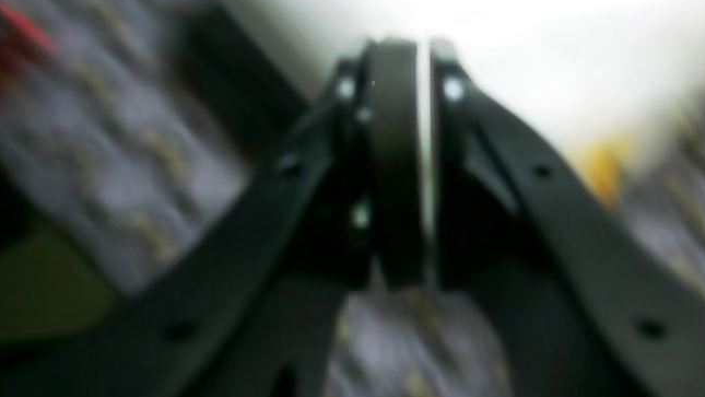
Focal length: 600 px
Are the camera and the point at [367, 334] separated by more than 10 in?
No
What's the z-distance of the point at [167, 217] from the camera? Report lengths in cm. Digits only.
19.6
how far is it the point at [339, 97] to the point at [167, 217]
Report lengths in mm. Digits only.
115
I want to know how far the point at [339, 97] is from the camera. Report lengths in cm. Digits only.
9.8
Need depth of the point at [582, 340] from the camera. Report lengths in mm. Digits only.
61
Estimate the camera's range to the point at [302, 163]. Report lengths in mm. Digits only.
87
